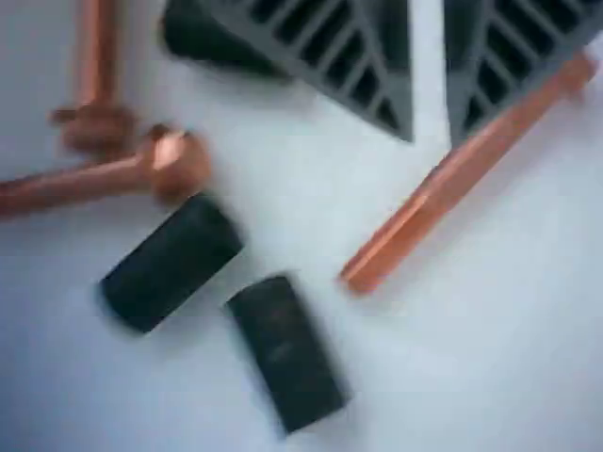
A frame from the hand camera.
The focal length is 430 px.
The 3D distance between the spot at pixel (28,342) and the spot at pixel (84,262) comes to 4 centimetres.
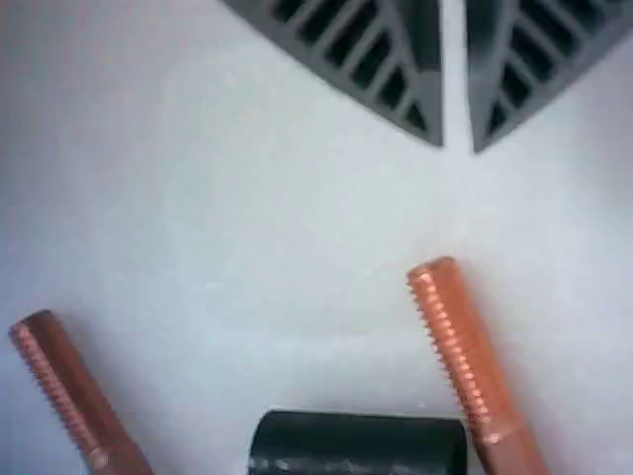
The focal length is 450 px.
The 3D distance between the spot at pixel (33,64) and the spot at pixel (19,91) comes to 1 centimetre.
